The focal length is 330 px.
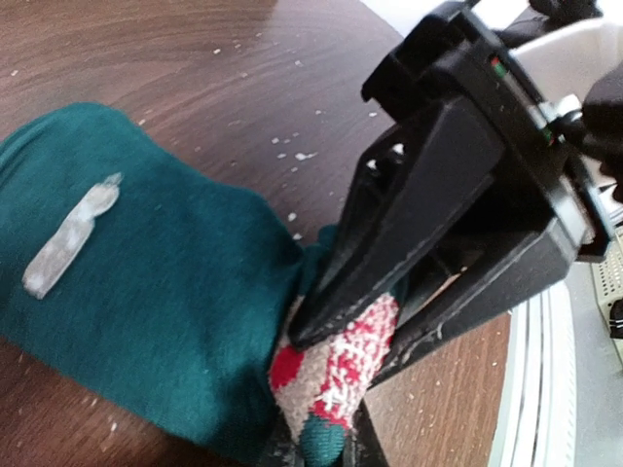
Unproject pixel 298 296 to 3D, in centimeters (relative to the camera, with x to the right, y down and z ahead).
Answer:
(-0.7, 1.7, 10.0)

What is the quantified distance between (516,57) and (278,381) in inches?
4.45

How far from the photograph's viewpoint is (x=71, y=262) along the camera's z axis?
2.92 inches

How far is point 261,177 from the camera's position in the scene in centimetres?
14.1

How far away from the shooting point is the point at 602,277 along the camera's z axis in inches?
19.40

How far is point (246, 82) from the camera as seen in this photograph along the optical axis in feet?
0.553

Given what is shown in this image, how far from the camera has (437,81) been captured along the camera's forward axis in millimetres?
73

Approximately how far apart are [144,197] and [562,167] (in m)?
0.130

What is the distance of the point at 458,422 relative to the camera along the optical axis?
0.137 meters

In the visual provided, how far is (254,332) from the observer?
0.091 meters

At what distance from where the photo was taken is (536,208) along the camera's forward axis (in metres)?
0.079

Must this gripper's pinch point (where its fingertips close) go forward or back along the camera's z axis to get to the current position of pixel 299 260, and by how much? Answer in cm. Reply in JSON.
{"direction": "forward", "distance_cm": 2.1}

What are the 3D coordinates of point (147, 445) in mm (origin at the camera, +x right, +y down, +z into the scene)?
(-48, 56, 70)

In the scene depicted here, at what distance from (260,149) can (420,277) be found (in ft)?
0.303

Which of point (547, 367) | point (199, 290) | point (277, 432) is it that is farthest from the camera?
point (547, 367)

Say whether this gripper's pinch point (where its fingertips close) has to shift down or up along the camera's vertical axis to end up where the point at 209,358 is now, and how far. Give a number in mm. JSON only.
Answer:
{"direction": "up", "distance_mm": 20}

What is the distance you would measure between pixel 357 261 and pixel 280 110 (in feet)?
0.410

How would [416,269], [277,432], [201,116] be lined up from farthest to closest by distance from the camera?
[201,116] > [416,269] > [277,432]

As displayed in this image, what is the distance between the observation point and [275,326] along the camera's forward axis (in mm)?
95

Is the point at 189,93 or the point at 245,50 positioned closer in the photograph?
the point at 189,93

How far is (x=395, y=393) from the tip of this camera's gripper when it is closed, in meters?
0.046

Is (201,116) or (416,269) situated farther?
(201,116)

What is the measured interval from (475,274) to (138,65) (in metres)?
0.171

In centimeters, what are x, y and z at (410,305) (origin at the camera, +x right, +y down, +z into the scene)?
(3.2, 2.2, 11.1)

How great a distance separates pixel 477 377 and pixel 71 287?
0.630 ft

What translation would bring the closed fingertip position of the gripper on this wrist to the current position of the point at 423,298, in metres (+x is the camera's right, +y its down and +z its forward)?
(0.037, -0.032, 0.022)

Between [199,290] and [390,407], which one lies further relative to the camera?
[390,407]
